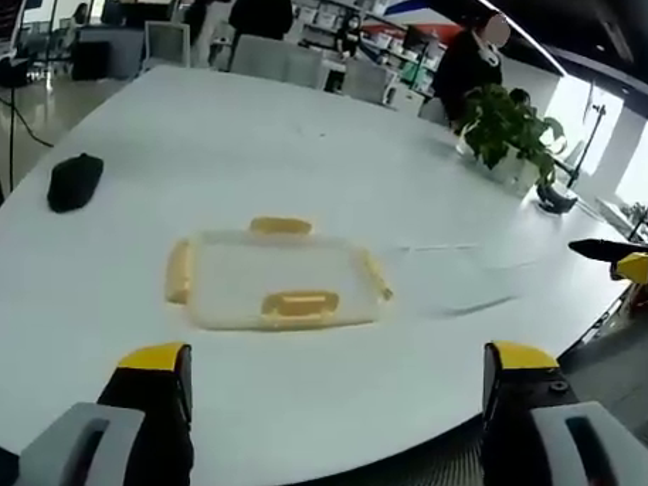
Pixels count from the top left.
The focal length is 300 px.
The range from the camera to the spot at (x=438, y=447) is 17.8 cm.
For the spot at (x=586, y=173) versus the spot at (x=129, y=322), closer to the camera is the spot at (x=129, y=322).
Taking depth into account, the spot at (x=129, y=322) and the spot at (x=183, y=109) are 51.9 cm apart.
